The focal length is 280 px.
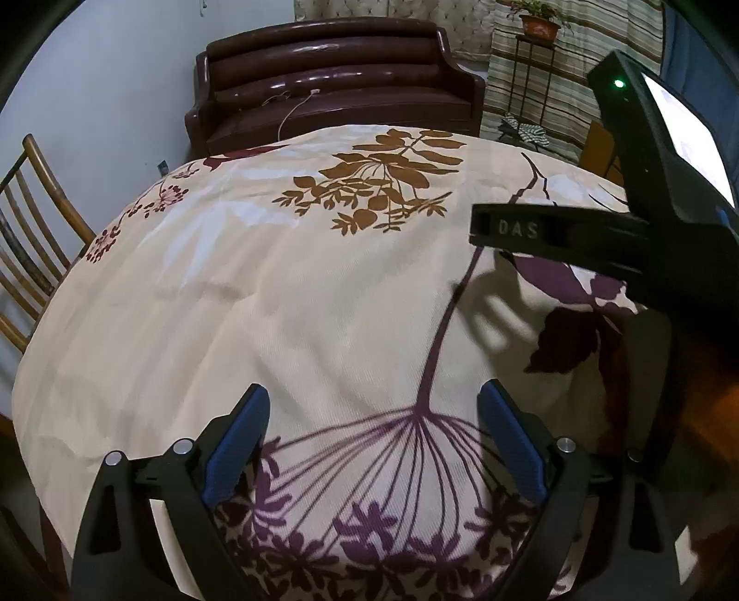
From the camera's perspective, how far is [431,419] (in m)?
0.106

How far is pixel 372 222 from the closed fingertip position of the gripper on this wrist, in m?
0.106

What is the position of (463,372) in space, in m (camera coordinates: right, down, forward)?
(0.039, 0.027, 0.118)

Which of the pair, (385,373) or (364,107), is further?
(364,107)

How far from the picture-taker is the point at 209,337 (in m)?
0.129

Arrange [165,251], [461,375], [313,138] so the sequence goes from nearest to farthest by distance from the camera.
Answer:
[461,375] < [165,251] < [313,138]

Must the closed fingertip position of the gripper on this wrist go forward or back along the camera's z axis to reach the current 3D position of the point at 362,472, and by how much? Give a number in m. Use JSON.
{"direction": "back", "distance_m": 0.037}

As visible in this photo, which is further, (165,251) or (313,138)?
(313,138)

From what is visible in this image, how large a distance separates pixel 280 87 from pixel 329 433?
6.856 ft

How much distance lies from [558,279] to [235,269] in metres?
0.201

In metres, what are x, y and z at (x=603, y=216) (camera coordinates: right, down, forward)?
(0.071, -0.029, 0.062)

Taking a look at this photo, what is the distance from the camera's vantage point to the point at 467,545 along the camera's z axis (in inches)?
2.93

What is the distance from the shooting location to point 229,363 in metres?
0.121

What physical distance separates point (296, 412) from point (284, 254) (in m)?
0.096

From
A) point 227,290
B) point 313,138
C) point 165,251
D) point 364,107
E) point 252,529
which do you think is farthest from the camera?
point 364,107

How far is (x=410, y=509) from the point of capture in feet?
0.278

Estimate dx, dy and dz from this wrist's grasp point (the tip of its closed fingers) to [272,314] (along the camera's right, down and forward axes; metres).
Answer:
(-0.051, -0.033, 0.007)

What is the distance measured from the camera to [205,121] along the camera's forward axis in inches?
44.88

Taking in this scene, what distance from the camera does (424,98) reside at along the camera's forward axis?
1398 millimetres

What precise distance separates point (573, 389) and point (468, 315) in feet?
0.220

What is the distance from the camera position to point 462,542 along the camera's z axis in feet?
0.247

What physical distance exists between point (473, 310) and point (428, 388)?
1.90 inches

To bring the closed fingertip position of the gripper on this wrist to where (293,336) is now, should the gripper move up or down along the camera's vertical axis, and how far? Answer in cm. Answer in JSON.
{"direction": "up", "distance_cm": 2.3}

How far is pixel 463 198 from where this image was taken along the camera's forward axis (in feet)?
0.635

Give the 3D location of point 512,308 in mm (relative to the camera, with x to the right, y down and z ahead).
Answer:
(73, -1, 138)

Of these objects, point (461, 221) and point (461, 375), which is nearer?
point (461, 375)

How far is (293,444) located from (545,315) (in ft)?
0.458
